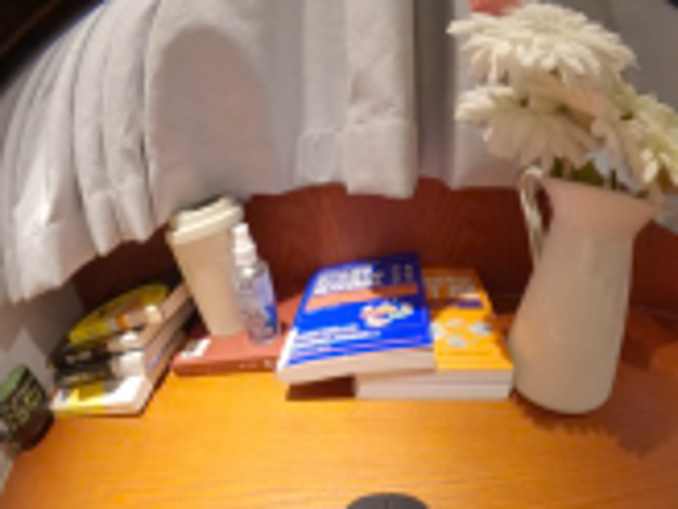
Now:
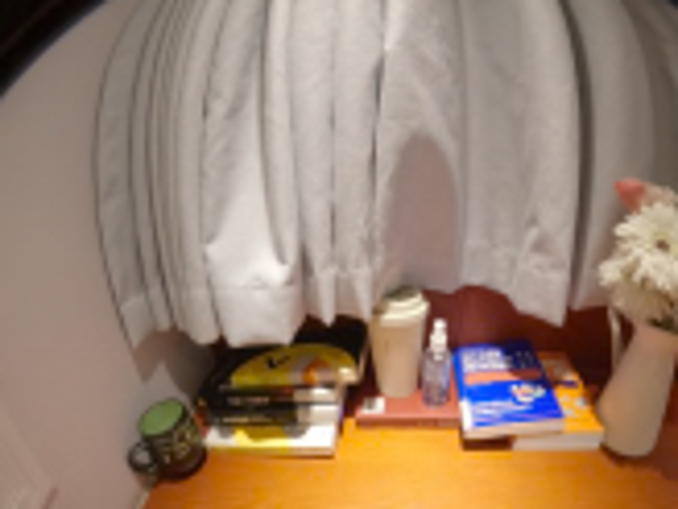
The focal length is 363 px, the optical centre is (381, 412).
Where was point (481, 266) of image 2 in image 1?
[327, 158]
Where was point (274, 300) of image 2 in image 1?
[43, 241]
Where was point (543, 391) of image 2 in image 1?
[410, 310]
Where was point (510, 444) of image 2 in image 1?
[353, 391]
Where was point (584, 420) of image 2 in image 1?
[481, 352]
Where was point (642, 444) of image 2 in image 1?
[586, 394]
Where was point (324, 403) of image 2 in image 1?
[132, 350]
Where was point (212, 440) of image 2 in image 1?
[56, 403]
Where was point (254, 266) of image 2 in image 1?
[35, 214]
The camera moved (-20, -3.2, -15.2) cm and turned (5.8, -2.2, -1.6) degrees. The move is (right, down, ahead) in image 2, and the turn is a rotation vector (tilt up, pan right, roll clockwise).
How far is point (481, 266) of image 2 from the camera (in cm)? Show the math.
In image 1: (327, 158)
Lens distortion: too large to triangulate
Depth: about 52.3 cm
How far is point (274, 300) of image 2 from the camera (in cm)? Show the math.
In image 1: (43, 241)
Lens distortion: too large to triangulate
Depth: about 36.9 cm
